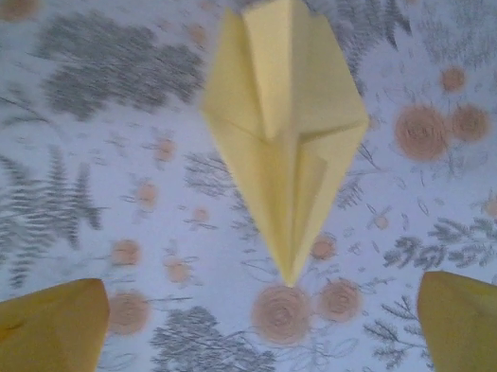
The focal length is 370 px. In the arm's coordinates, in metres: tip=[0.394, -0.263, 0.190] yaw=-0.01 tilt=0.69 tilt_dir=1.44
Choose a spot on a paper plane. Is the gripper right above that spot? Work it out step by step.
Paper plane: at (286, 121)
Going straight down, the gripper lands at: (237, 264)
Error right in the picture ≈ 0.031 m
Error up in the picture ≈ 0.092 m
Picture right, in the arm's axes = (cos(yaw), sin(yaw)) = (cos(-0.01), sin(-0.01)) = (1.000, -0.010)
Picture up, in the arm's axes = (-sin(yaw), cos(yaw)) = (0.010, 1.000)
Move = error right × picture right + error up × picture up = 0.031 × (1.000, -0.010) + 0.092 × (0.010, 1.000) = (0.032, 0.092) m
Goal = tip + move = (0.394, -0.263) + (0.032, 0.092) = (0.426, -0.171) m
Distance to move = √(0.032² + 0.092²) = 0.097 m
Lined up (within 0.02 m)? 0.097 ≥ 0.02, so no
